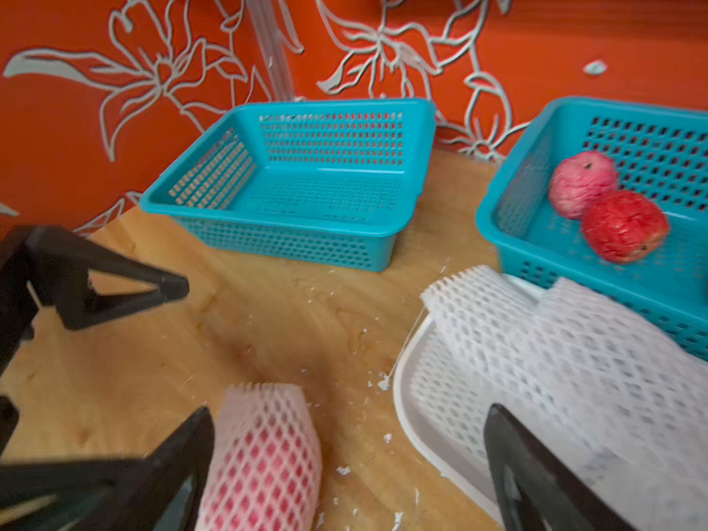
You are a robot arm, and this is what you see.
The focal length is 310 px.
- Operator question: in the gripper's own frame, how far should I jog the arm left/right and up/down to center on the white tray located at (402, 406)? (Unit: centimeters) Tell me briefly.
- You'd move 3.6 centimetres right and 11.5 centimetres down.
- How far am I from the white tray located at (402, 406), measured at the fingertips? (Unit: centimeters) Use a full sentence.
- The distance from the fingertips to the white tray located at (402, 406) is 15.3 centimetres.
